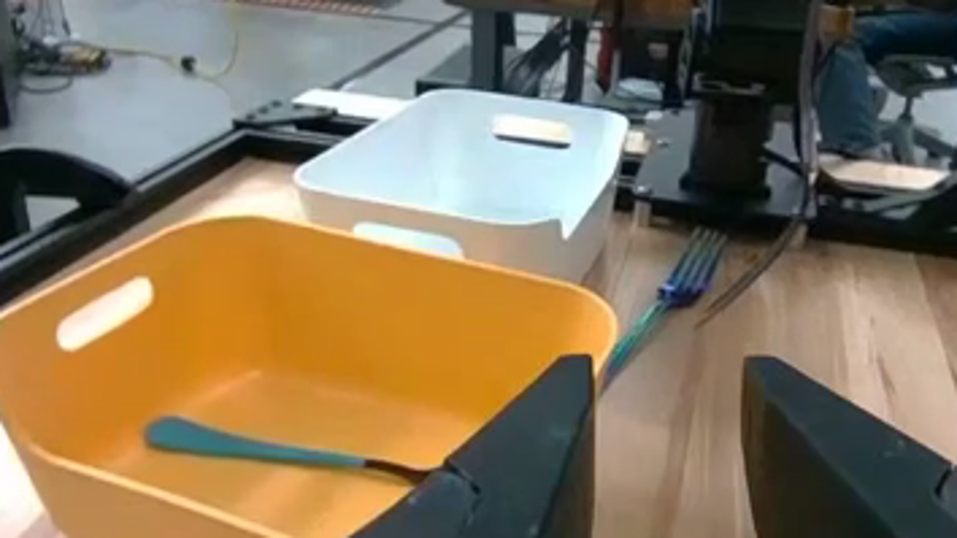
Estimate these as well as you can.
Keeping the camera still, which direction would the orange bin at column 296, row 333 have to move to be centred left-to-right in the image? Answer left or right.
right

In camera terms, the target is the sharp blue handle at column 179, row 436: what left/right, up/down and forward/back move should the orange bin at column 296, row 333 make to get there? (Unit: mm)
left: 36 mm; down: 39 mm; back: 38 mm

